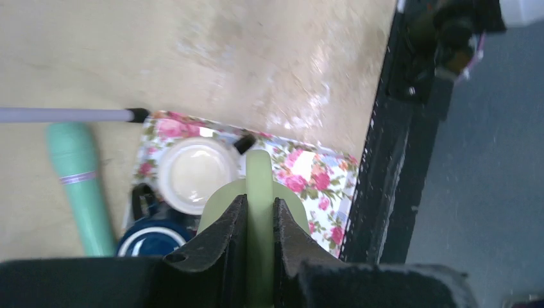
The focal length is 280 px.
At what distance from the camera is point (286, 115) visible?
0.391 m

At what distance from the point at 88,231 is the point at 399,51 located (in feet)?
1.583

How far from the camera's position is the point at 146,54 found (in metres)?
0.350

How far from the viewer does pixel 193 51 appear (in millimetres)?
362

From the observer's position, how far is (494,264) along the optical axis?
47.0 cm

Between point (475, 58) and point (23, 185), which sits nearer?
point (23, 185)

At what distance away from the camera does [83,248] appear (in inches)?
12.80

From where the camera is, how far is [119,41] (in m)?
0.343

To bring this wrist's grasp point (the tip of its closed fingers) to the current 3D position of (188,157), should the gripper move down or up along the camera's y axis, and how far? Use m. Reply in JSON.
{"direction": "up", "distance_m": 0.023}

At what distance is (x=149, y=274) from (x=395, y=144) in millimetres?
436

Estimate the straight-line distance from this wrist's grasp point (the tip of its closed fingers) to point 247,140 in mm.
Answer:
192

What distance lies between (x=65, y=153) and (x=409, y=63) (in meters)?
0.465

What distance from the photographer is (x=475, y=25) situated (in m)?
0.298

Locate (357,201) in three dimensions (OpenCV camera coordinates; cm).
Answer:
(12.2, 6.8, 41.7)

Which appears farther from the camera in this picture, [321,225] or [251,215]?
[321,225]

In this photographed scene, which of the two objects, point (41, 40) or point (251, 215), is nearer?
point (251, 215)

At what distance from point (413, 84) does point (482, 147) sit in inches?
6.69

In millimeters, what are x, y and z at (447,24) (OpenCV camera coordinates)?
(197, -152, 314)

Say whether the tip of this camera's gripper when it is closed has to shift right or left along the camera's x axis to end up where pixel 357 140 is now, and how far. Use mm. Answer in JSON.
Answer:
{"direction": "right", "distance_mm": 129}

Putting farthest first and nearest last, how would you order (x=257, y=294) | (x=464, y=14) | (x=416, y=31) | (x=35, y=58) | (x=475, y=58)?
(x=475, y=58) → (x=416, y=31) → (x=35, y=58) → (x=464, y=14) → (x=257, y=294)

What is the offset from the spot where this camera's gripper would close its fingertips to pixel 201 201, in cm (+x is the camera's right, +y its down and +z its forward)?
(-7.1, 2.2, 13.9)

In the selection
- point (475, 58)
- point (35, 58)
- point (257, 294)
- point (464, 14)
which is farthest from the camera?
point (475, 58)

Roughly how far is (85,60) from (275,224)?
1.182 ft

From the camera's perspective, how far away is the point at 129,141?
0.352m

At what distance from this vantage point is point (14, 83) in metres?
0.324

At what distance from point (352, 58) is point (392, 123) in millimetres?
116

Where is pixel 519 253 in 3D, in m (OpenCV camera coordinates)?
(0.427, 0.170, 0.479)
